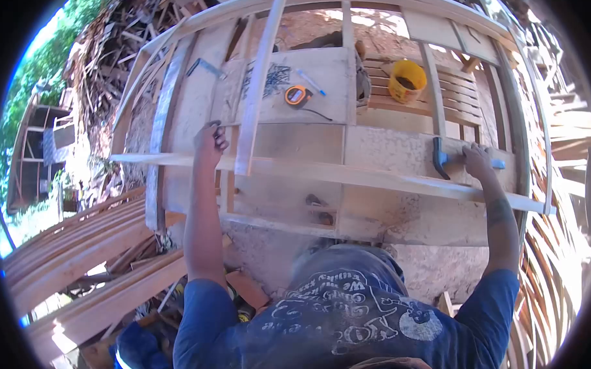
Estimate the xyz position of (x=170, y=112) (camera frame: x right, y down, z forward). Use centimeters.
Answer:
(-58.8, -34.4, 75.8)

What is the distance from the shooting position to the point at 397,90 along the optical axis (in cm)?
73.9

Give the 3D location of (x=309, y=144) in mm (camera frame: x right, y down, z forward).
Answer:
(93, -256, 1265)

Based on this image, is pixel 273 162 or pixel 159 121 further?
pixel 273 162

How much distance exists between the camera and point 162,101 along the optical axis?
743 mm

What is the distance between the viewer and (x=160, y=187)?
744mm

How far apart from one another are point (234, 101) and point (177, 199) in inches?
18.67

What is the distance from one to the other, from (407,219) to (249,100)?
564mm

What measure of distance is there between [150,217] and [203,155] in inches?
25.81

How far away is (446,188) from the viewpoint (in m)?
0.370

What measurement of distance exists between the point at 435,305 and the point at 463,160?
4.701 feet

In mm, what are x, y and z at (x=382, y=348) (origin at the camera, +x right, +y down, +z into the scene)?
(94, 176, 144)

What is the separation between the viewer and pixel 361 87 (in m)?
0.817

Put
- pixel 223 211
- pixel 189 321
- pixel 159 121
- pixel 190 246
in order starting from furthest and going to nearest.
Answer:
pixel 159 121
pixel 223 211
pixel 190 246
pixel 189 321

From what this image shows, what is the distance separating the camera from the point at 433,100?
20.25 inches

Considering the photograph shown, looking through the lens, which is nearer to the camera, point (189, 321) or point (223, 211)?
point (189, 321)

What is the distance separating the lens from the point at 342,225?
0.570 m

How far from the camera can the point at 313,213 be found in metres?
1.343

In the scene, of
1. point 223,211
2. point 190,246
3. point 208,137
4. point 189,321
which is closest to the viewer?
point 189,321

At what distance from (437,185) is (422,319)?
317 millimetres

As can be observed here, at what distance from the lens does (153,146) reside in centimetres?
75.1

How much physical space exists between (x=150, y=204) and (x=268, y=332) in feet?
2.844

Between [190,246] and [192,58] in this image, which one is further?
[192,58]
